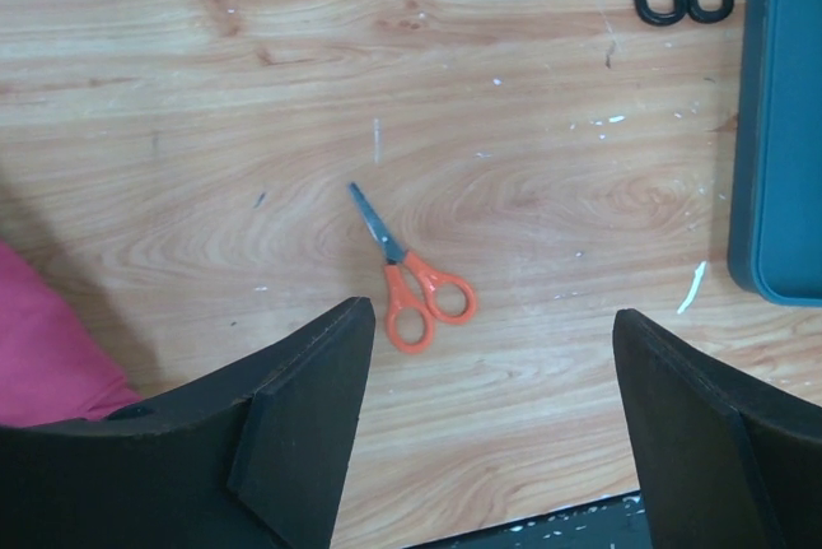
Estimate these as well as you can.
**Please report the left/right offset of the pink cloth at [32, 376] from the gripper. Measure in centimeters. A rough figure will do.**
18 centimeters to the left

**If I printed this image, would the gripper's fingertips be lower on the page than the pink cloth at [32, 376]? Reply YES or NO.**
NO

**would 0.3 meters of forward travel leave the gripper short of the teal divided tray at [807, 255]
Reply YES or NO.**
NO

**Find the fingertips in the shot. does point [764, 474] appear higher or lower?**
lower

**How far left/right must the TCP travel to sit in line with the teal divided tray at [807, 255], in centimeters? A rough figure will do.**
19 centimeters to the right

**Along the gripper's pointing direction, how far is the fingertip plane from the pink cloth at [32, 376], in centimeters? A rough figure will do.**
approx. 1 centimeter

